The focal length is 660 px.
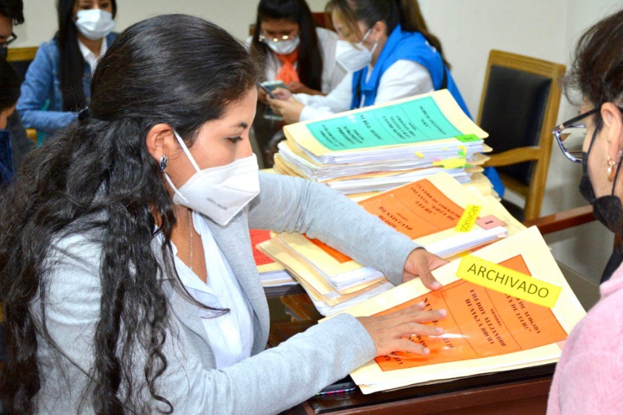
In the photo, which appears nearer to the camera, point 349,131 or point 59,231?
point 59,231

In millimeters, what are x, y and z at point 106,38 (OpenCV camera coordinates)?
(-870, -720, 2830)

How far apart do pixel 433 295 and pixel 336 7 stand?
5.20 ft

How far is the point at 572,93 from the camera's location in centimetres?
102

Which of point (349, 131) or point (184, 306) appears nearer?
point (184, 306)

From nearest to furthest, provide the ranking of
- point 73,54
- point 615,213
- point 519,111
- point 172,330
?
1. point 615,213
2. point 172,330
3. point 519,111
4. point 73,54

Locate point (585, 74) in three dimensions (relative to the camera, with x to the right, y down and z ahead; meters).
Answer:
(0.31, -0.15, 0.75)

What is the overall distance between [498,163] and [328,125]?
2.34 ft

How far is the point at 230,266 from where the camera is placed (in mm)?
1154

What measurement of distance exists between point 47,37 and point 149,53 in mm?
3918

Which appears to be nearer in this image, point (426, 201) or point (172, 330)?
point (172, 330)

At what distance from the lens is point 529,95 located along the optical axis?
223 cm

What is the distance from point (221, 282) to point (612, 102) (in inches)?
26.4

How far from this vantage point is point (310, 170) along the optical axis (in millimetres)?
1496

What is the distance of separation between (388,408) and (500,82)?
1788mm

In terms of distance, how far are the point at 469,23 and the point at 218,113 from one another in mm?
2059

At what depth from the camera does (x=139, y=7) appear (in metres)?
4.59

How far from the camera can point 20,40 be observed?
4.42 metres

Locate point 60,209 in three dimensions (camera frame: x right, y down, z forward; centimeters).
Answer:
(-34, 0, 91)

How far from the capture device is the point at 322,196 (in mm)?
1331

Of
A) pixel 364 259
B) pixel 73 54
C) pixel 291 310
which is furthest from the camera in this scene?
pixel 73 54

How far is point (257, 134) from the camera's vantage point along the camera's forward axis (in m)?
2.37

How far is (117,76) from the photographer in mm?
935
